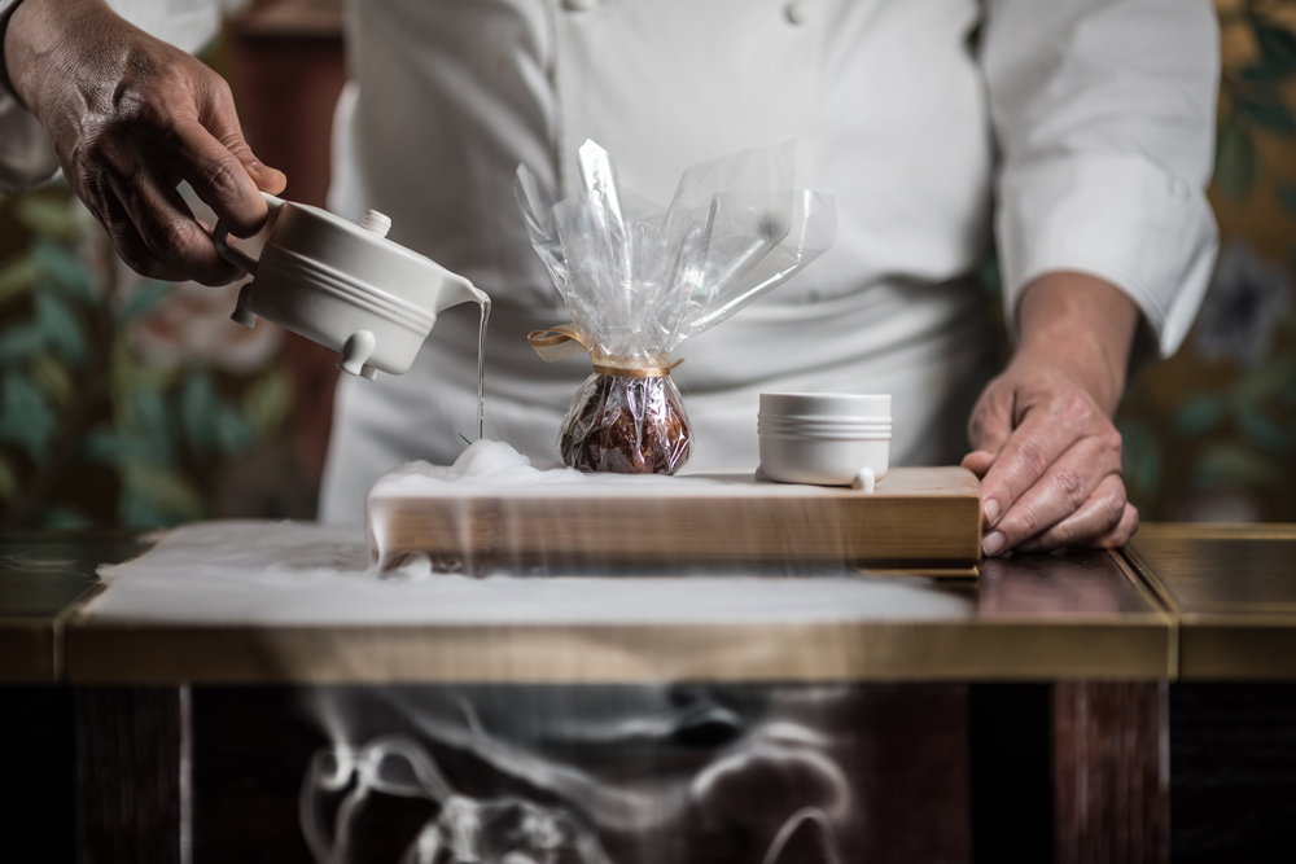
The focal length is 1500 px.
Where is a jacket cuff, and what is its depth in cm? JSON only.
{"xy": [1110, 233], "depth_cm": 102.2}
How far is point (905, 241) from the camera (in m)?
1.095
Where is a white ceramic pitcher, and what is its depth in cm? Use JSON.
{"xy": [345, 286], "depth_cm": 74.3}
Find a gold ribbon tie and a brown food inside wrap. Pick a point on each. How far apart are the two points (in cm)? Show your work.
Gold ribbon tie: at (601, 362), depth ~ 82.4 cm
Brown food inside wrap: at (627, 428), depth ~ 81.3 cm
Difference in the image plane ~ 3.9 cm
Depth difference = 82.4 - 81.3 = 1.1 cm
Distance = sqrt(difference in the image plane**2 + depth difference**2) = sqrt(3.9**2 + 1.1**2) = 4.1 cm
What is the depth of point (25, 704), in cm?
68.5
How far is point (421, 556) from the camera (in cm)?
75.4
